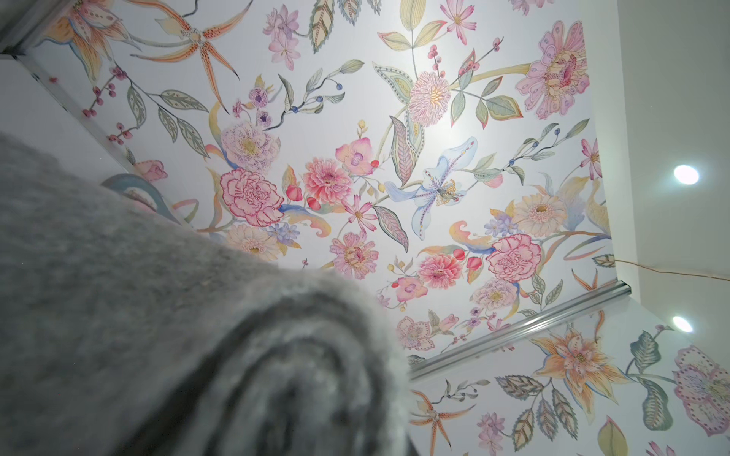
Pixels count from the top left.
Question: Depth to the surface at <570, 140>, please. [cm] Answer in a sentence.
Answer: Along the camera's viewing axis, the surface at <570, 140> is 60.0 centimeters out.

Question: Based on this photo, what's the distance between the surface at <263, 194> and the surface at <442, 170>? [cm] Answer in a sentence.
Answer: The vector from the surface at <263, 194> to the surface at <442, 170> has a length of 44.3 centimeters.

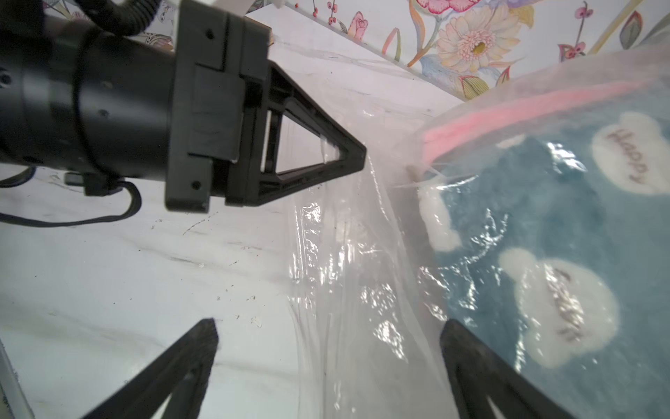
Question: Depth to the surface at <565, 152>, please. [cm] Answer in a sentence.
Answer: Along the camera's viewing axis, the surface at <565, 152> is 18.4 centimeters out.

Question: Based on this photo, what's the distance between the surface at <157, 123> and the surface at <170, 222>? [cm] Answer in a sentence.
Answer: The vector from the surface at <157, 123> to the surface at <170, 222> has a length of 26.9 centimeters.

